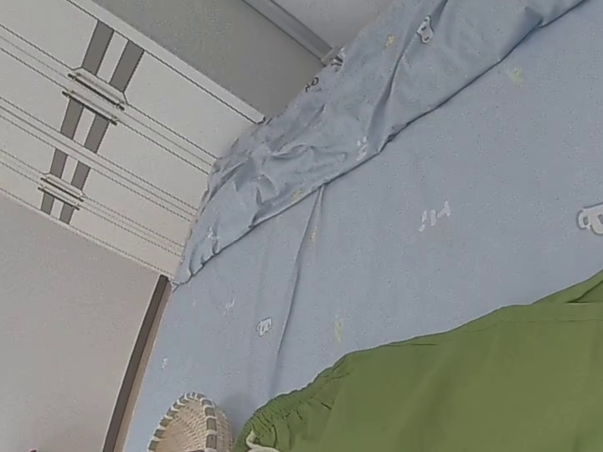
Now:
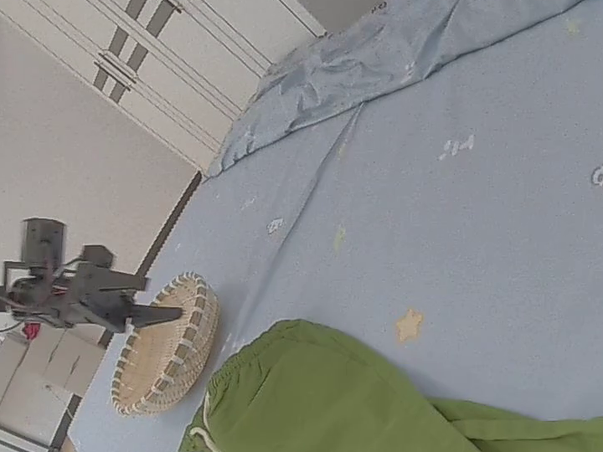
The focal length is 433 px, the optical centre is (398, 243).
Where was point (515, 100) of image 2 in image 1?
[479, 159]
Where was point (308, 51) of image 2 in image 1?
[252, 140]
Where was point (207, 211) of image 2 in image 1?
[186, 321]
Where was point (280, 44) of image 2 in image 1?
[221, 138]
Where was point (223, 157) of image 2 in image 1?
[189, 262]
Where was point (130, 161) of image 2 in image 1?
[91, 280]
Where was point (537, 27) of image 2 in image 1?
[479, 80]
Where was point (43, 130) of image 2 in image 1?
out of view
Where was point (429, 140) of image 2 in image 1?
[403, 214]
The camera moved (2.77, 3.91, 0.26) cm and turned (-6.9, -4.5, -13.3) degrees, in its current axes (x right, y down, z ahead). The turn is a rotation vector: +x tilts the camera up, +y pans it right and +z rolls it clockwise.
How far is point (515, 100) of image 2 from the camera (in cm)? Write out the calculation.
Match in image 1: (479, 159)
Lens distortion: too large to triangulate
Depth by eye ≈ 51.3 cm
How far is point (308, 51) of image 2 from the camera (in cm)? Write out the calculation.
Match in image 1: (252, 140)
Lens distortion: too large to triangulate
Depth by eye ≈ 128.4 cm
